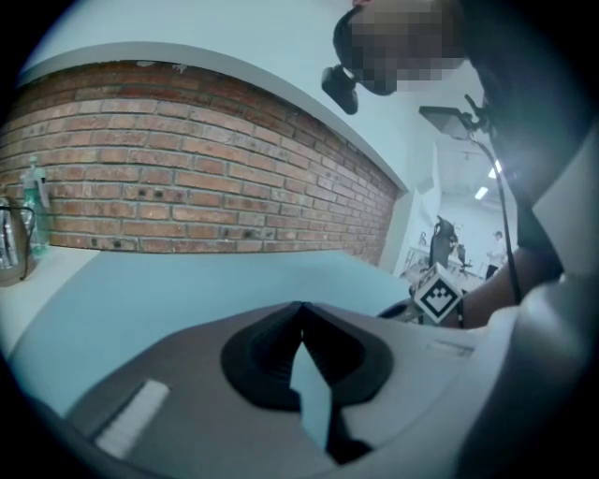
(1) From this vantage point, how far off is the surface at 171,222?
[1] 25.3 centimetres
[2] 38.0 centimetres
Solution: 2
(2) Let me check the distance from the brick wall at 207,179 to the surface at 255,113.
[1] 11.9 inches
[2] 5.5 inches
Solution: 1
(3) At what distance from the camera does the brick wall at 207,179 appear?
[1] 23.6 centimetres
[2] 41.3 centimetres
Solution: 2
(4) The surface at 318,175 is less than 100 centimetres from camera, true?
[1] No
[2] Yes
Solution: 2
